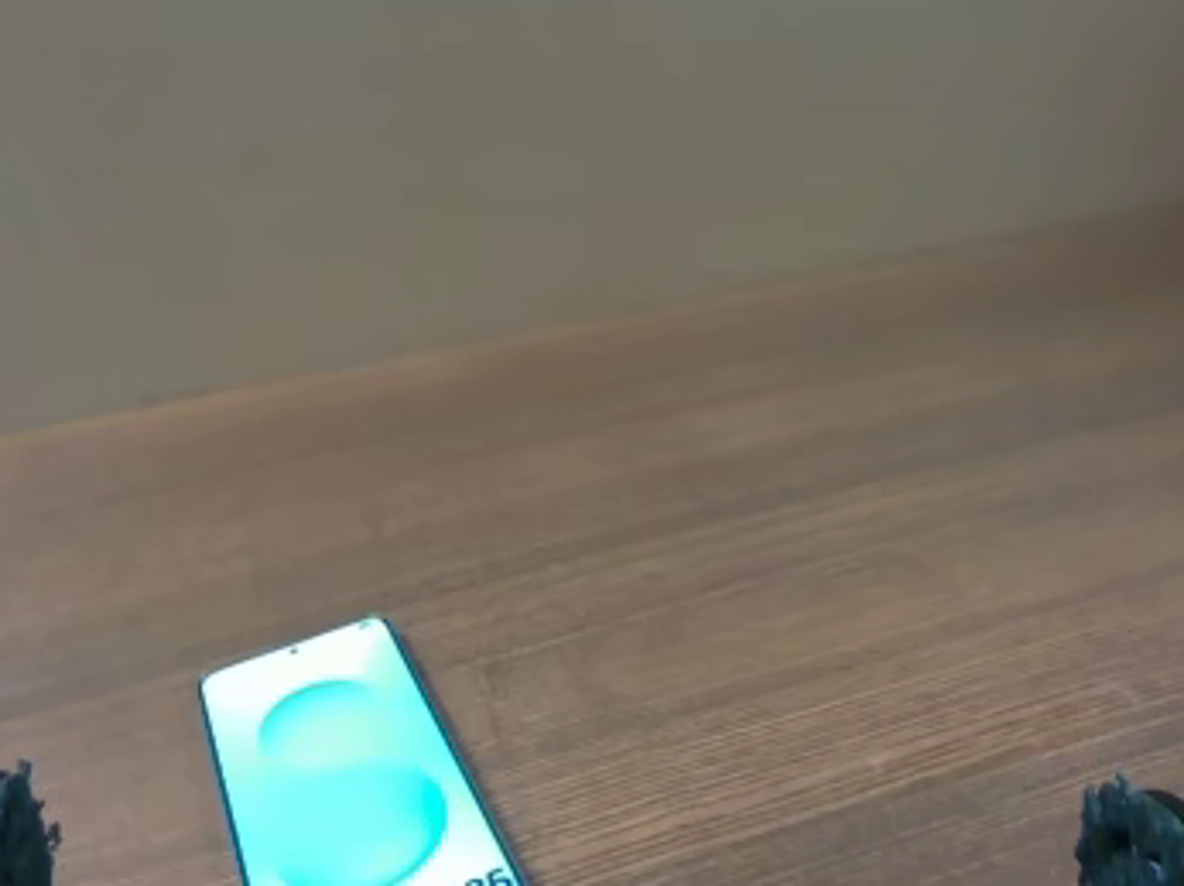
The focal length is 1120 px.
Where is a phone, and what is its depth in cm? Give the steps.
Position in the image: (384, 884)
Endpoints: (236, 863), (461, 761)
Apparent size = sqrt((461 - 236)**2 + (863 - 761)**2) = 247 px
Real size ~ 6.9 cm
Distance = focal length * real size / apparent size = 1120 * 6.9 / 247 = 31.3 cm
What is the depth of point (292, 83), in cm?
55.5
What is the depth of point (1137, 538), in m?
0.424
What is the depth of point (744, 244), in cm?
67.2
